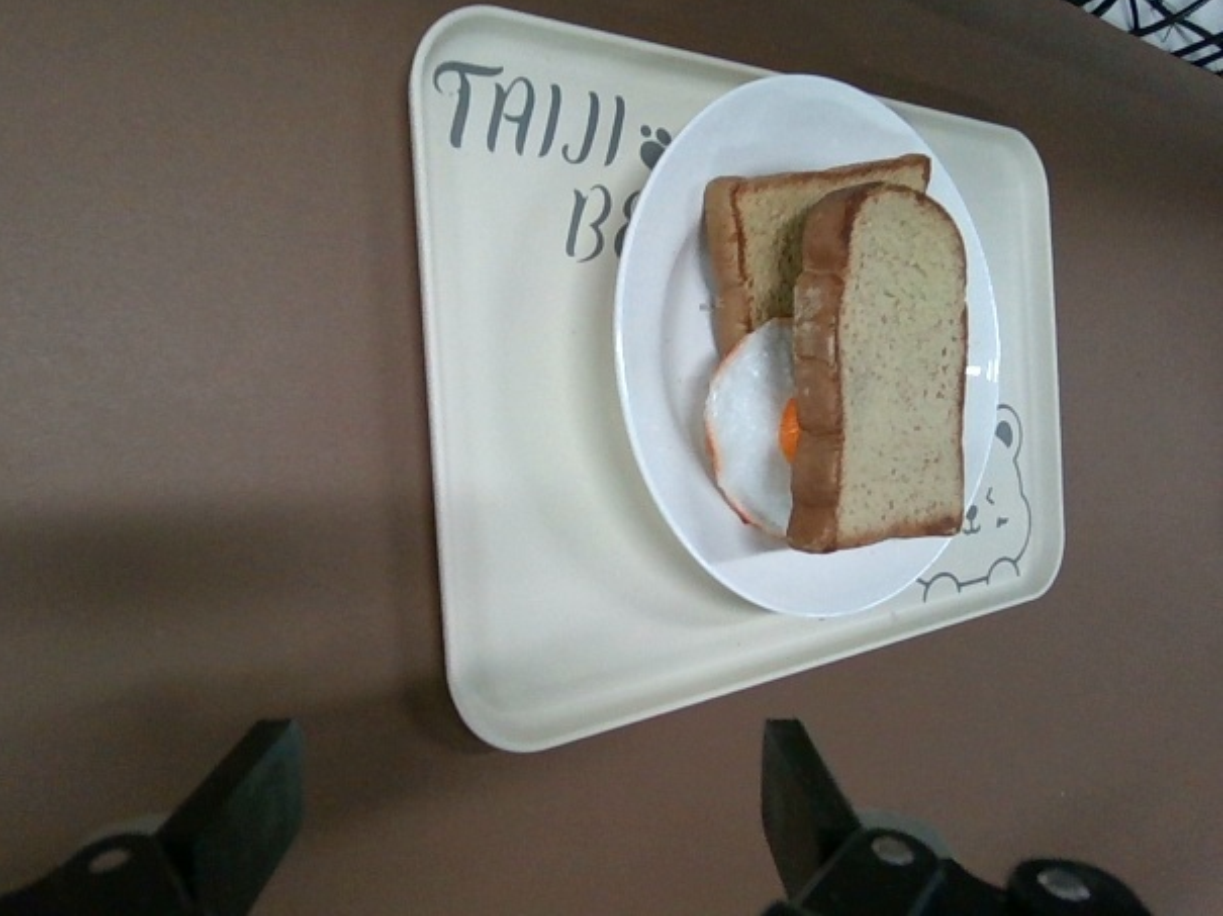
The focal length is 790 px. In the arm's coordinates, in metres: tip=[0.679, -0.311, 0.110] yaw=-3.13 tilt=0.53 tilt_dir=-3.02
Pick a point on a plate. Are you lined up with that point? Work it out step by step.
Plate: at (799, 122)
Spot straight below the gripper: (379, 618)
Gap right in the image ≈ 0.172 m
Gap up in the image ≈ 0.186 m
Image right, in the arm's axes = (cos(yaw), sin(yaw)) = (cos(-3.13), sin(-3.13)) = (-1.000, -0.012)
Image up, in the arm's axes = (-sin(yaw), cos(yaw)) = (0.012, -1.000)
Move = gap right × image right + gap up × image up = 0.172 × (-1.000, -0.012) + 0.186 × (0.012, -1.000) = (-0.170, -0.188) m
Goal = tip + move = (0.679, -0.311) + (-0.170, -0.188) = (0.509, -0.499) m
Length of the move = √((-0.170)² + (-0.188)²) = 0.253 m
Lined up (within 0.02 m)? 0.253 ≥ 0.02, so no
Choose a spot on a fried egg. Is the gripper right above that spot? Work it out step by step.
Fried egg: at (748, 411)
Spot straight below the gripper: (379, 618)
Gap right in the image ≈ 0.140 m
Gap up in the image ≈ 0.067 m
Image right, in the arm's axes = (cos(yaw), sin(yaw)) = (cos(-3.13), sin(-3.13)) = (-1.000, -0.012)
Image up, in the arm's axes = (-sin(yaw), cos(yaw)) = (0.012, -1.000)
Move = gap right × image right + gap up × image up = 0.140 × (-1.000, -0.012) + 0.067 × (0.012, -1.000) = (-0.139, -0.069) m
Goal = tip + move = (0.679, -0.311) + (-0.139, -0.069) = (0.540, -0.380) m
Length of the move = √((-0.139)² + (-0.069)²) = 0.155 m
Lined up (within 0.02 m)? 0.155 ≥ 0.02, so no
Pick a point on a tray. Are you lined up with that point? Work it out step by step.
Tray: at (587, 627)
Spot straight below the gripper: (379, 618)
Gap right in the image ≈ 0.080 m
Gap up in the image ≈ -0.015 m
Image right, in the arm's axes = (cos(yaw), sin(yaw)) = (cos(-3.13), sin(-3.13)) = (-1.000, -0.012)
Image up, in the arm's axes = (-sin(yaw), cos(yaw)) = (0.012, -1.000)
Move = gap right × image right + gap up × image up = 0.080 × (-1.000, -0.012) + (-0.015) × (0.012, -1.000) = (-0.080, 0.014) m
Goal = tip + move = (0.679, -0.311) + (-0.080, 0.014) = (0.599, -0.297) m
Length of the move = √((-0.080)² + 0.014²) = 0.081 m
Lined up (within 0.02 m)? 0.081 ≥ 0.02, so no
